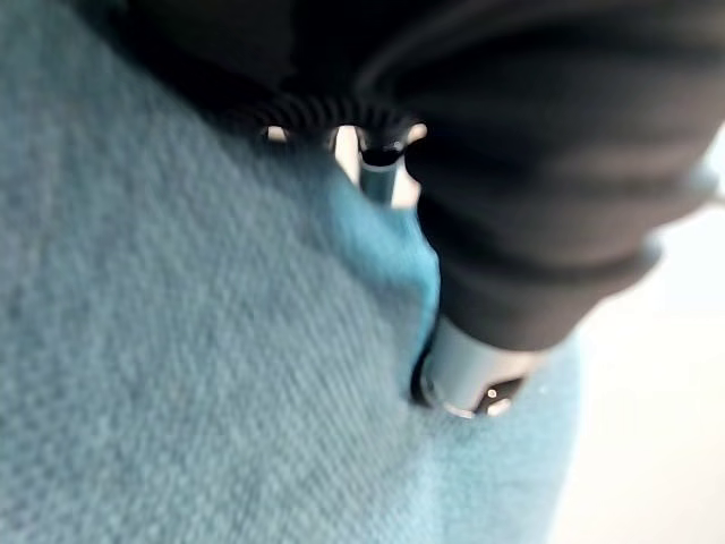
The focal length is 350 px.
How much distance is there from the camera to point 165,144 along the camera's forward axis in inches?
2.61

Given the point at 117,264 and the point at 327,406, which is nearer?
the point at 117,264

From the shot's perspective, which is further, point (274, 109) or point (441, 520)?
point (441, 520)

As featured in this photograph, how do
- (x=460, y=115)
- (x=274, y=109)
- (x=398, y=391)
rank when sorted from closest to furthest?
1. (x=460, y=115)
2. (x=274, y=109)
3. (x=398, y=391)

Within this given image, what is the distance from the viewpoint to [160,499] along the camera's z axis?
0.07 meters

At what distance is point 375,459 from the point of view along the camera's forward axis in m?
0.10

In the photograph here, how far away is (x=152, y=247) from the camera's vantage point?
0.219 feet

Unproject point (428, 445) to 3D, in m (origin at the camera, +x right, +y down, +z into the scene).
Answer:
(0.019, 0.050, 0.115)

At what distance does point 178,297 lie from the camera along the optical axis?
67 millimetres

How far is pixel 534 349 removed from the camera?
0.222ft

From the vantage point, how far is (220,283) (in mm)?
72

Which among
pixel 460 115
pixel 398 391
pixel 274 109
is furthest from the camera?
pixel 398 391

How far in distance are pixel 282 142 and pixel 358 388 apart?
2.54 inches

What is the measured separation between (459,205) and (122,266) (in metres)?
0.06

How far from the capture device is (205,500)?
0.07 metres

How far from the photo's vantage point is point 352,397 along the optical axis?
0.10 metres

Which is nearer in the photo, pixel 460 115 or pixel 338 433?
pixel 460 115

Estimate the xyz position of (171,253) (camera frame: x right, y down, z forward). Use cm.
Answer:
(-3.8, -0.8, 6.9)

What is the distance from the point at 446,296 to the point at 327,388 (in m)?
0.04

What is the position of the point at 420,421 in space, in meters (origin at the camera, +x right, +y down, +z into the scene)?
(0.016, 0.040, 0.111)

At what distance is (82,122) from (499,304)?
0.254 feet

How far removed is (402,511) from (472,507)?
0.03 m
